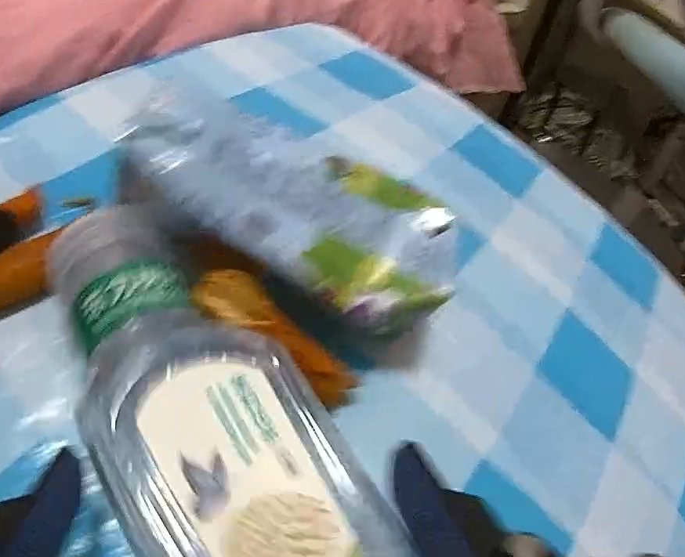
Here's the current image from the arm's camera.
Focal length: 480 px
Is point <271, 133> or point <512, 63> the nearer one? Point <271, 133>.
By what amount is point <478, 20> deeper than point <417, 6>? 108 mm.
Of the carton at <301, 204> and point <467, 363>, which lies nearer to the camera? The carton at <301, 204>.
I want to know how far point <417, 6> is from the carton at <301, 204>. 474 mm.
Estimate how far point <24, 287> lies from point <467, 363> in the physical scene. 186 mm.
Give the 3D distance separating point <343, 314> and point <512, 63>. 686 mm.
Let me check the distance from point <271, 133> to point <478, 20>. 610 mm.
